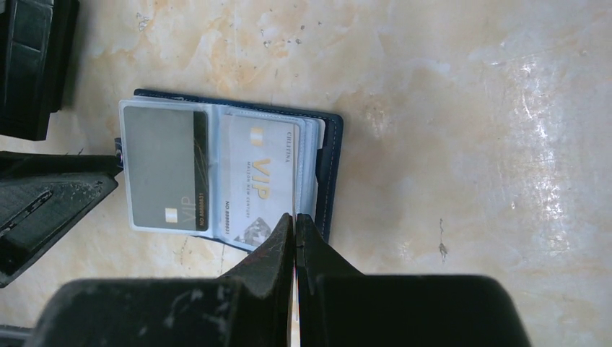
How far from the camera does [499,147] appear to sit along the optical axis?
0.490ft

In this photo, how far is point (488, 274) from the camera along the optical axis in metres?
0.17

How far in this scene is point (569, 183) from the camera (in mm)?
142

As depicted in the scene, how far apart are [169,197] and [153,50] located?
105mm

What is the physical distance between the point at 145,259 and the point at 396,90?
254 mm

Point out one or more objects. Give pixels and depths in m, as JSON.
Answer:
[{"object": "grey card", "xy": [162, 170], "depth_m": 0.212}, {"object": "white VIP card", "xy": [256, 181], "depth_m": 0.195}]

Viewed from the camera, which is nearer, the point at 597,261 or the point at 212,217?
the point at 597,261

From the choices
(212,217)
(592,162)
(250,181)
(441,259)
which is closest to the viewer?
(592,162)

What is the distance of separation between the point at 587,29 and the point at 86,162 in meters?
0.30

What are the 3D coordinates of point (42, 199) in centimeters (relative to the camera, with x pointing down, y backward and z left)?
(1.5, -19.4, 16.6)

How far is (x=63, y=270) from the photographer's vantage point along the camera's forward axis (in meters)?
0.34

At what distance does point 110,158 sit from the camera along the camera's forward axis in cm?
23.8

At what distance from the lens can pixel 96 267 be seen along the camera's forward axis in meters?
0.31

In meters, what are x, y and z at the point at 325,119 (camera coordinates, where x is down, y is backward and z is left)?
(-0.031, -0.176, -0.011)

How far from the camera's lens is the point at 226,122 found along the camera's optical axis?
0.20 meters

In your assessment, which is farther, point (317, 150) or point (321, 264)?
point (317, 150)

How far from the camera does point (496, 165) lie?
5.97 inches

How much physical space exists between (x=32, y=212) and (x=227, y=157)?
4.98 inches
